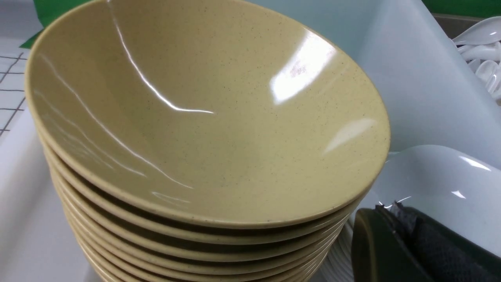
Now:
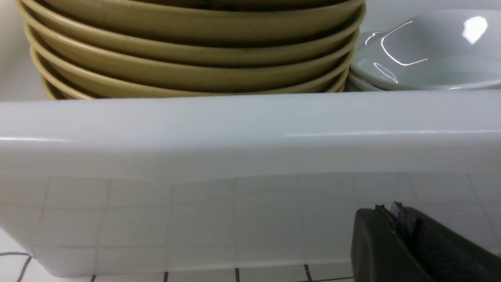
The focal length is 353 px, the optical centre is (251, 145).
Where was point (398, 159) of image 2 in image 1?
out of view
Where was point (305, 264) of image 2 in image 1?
out of view
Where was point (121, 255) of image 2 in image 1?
out of view
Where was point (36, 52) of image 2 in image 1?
[80, 230]
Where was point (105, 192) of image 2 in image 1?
out of view
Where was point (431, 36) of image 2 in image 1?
[424, 168]
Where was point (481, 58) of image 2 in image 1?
[464, 205]
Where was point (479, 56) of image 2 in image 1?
[463, 202]
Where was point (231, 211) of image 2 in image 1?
out of view
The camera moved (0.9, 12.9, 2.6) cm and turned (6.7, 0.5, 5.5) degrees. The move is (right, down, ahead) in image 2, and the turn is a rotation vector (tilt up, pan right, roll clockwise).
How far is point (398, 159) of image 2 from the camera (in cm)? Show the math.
Match in image 1: out of view, so can't triangulate
Depth by eye ≈ 13.1 cm
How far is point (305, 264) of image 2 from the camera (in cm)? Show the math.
Match in image 1: out of view, so can't triangulate
Depth by eye ≈ 23.2 cm
